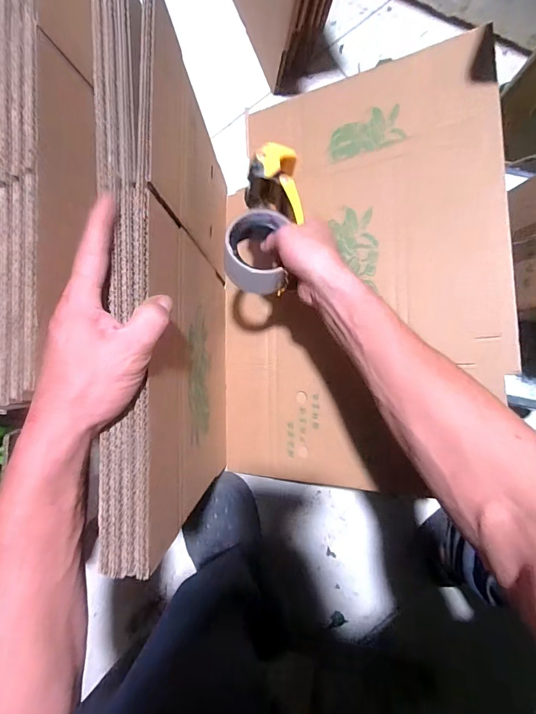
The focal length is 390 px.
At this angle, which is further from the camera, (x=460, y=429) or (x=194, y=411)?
(x=194, y=411)

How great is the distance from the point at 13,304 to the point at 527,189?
0.571 meters

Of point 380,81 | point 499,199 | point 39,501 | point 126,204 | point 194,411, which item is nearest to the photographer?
point 39,501

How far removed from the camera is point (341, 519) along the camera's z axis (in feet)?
2.045

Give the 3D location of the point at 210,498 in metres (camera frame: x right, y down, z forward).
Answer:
(-0.087, 0.214, 0.591)

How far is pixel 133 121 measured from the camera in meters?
0.293

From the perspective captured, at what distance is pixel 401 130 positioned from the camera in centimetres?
53.7

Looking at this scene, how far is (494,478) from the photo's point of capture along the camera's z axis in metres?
0.278

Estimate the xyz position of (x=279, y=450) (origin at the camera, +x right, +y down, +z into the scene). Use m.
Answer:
(0.017, 0.138, 0.577)

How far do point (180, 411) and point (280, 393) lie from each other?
0.770ft

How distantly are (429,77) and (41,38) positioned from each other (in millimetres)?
481

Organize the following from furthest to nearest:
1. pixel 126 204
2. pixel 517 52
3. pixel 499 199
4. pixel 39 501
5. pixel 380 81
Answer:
1. pixel 517 52
2. pixel 380 81
3. pixel 499 199
4. pixel 126 204
5. pixel 39 501

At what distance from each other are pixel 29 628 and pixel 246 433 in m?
0.379

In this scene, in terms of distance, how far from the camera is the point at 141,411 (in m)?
0.283

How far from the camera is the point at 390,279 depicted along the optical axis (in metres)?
0.509

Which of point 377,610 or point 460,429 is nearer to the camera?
point 460,429

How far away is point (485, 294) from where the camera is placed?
46.7 cm

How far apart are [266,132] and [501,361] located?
48.9 cm

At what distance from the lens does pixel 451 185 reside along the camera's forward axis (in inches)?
19.24

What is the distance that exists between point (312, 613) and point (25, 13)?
2.586 ft

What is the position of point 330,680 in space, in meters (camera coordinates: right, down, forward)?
(0.093, 0.484, 0.586)

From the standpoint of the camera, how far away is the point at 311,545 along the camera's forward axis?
0.632m
